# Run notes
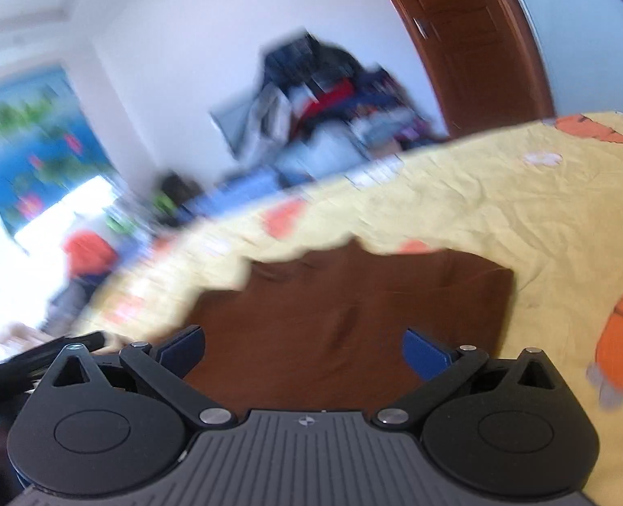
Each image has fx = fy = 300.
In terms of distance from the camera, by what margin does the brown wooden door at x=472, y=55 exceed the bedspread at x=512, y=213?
1.394m
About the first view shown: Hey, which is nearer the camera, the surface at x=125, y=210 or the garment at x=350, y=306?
The garment at x=350, y=306
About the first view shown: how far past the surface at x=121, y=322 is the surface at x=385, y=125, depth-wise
1.251m
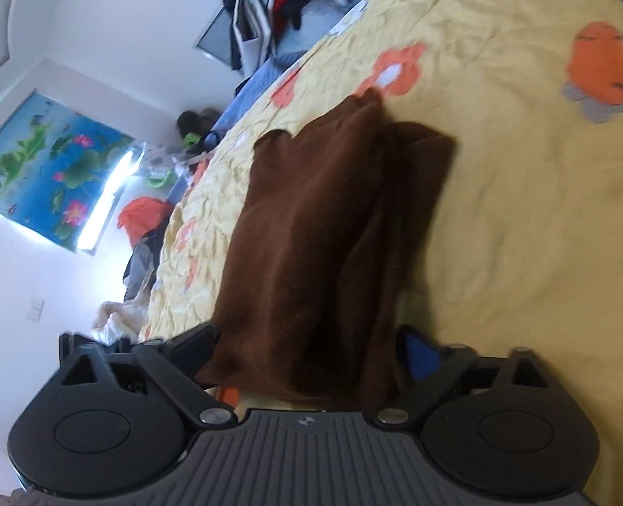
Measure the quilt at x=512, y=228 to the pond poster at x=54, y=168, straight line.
2.919m
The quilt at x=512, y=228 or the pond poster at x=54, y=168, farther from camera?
The pond poster
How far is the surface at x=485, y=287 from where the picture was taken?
0.119m
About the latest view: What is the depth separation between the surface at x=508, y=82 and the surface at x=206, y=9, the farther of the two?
1.577m
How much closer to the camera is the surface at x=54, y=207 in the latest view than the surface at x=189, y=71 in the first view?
0.416m
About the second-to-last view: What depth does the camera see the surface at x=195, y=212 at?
1.093m
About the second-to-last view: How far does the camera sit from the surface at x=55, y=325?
0.700m
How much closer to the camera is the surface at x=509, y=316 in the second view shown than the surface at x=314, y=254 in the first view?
0.275m
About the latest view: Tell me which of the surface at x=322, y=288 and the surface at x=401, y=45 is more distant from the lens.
The surface at x=401, y=45
